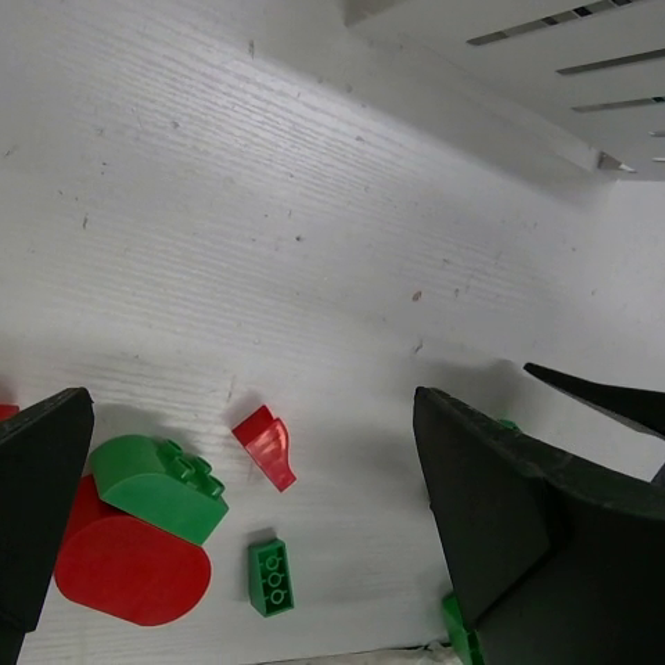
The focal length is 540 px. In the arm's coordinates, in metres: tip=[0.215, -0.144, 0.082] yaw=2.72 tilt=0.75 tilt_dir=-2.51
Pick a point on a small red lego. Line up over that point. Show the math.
Small red lego: pixel (263, 437)
Where the gripper would land: (177, 338)
Offset right in the picture ≈ 0.032 m
Offset up in the picture ≈ -0.044 m
Picture right, in the arm's axes = (cos(yaw), sin(yaw)) = (cos(2.72), sin(2.72)) = (-0.912, 0.409)
Picture up, in the arm's axes = (-sin(yaw), cos(yaw)) = (-0.409, -0.912)
Move = offset right × picture right + offset up × picture up = 0.032 × (-0.912, 0.409) + (-0.044) × (-0.409, -0.912) = (-0.011, 0.053) m
Goal = tip + move = (0.215, -0.144) + (-0.011, 0.053) = (0.204, -0.091) m
Length of the move = √((-0.011)² + 0.053²) = 0.054 m
Lined up already (within 0.02 m)? 0.054 ≥ 0.02, so no
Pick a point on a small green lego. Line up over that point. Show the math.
Small green lego: pixel (165, 485)
Where the gripper would land: (177, 338)
Offset right in the picture ≈ -0.014 m
Offset up in the picture ≈ -0.046 m
Picture right, in the arm's axes = (cos(yaw), sin(yaw)) = (cos(2.72), sin(2.72)) = (-0.912, 0.409)
Picture up, in the arm's axes = (-sin(yaw), cos(yaw)) = (-0.409, -0.912)
Move = offset right × picture right + offset up × picture up = -0.014 × (-0.912, 0.409) + (-0.046) × (-0.409, -0.912) = (0.032, 0.036) m
Goal = tip + move = (0.215, -0.144) + (0.032, 0.036) = (0.247, -0.108) m
Length of the move = √(0.032² + 0.036²) = 0.048 m
Lined up already (within 0.02 m)? 0.048 ≥ 0.02, so no
